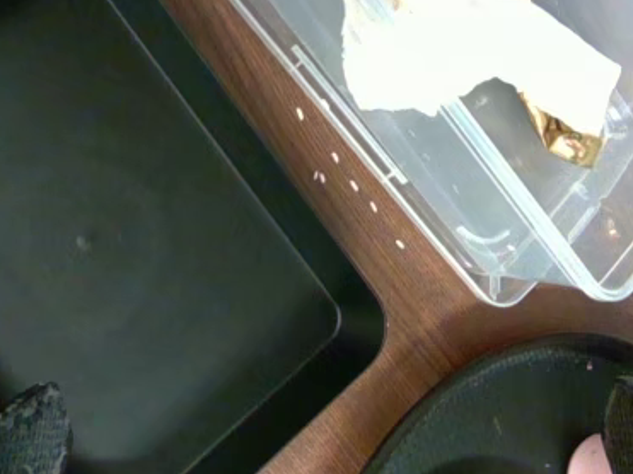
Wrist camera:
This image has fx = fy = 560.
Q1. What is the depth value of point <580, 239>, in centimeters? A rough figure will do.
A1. 36 centimeters

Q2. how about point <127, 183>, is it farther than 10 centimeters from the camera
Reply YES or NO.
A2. YES

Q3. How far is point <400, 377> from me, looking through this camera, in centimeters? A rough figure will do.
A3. 34 centimeters

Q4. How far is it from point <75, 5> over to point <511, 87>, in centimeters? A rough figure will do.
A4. 27 centimeters

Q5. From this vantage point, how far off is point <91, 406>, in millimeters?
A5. 281 millimeters

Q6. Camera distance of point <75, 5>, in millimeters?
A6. 285 millimeters

